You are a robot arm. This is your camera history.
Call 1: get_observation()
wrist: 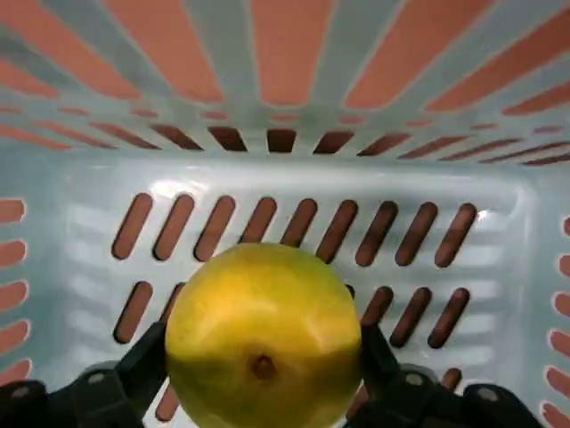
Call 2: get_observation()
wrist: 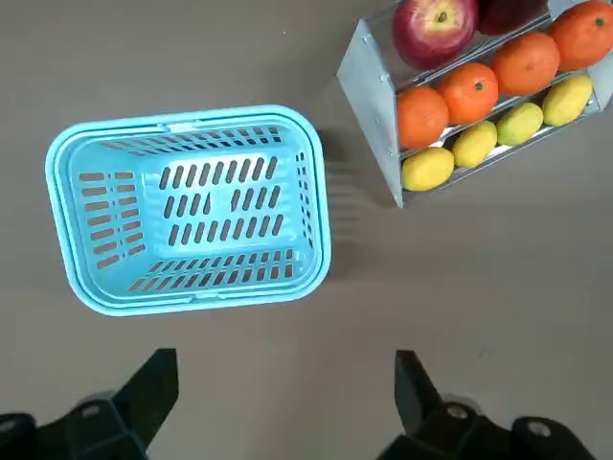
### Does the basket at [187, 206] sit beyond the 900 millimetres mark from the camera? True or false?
false

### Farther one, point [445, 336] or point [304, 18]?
point [445, 336]

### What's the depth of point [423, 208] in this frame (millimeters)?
roughly 623 millimetres

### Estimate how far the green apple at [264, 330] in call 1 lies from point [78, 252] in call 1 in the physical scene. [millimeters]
roughly 125 millimetres

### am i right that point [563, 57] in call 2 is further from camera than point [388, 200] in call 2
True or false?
false

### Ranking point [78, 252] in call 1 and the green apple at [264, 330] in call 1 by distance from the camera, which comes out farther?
point [78, 252] in call 1

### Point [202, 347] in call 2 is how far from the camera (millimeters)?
roughly 656 millimetres

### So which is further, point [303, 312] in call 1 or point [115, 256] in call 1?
point [115, 256] in call 1

